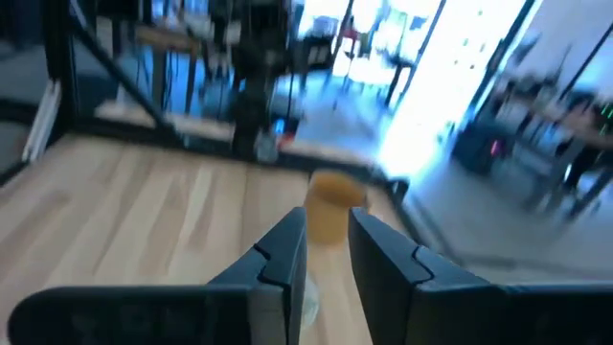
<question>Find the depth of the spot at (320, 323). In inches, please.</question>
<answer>Its depth is about 16.9 in.</answer>
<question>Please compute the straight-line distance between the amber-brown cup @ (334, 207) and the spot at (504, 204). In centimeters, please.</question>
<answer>It comes to 313.0 cm.</answer>
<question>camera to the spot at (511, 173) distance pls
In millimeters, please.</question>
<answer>The spot at (511, 173) sits about 3445 mm away.</answer>
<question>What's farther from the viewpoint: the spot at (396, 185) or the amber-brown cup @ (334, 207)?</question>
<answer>The spot at (396, 185), I'd say.</answer>
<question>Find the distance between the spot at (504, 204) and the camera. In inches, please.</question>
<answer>Approximately 118.1 in.</answer>
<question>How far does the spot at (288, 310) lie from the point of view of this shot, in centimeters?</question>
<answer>The spot at (288, 310) sits about 6.4 cm away.</answer>
